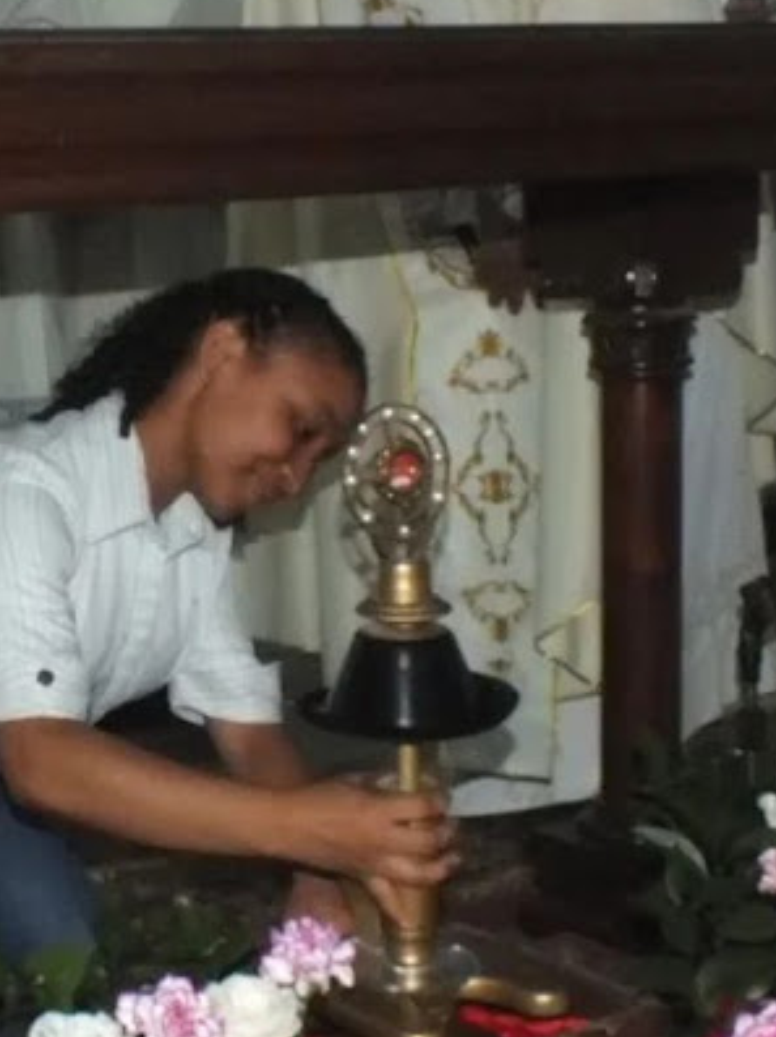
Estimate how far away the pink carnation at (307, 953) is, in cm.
192.3
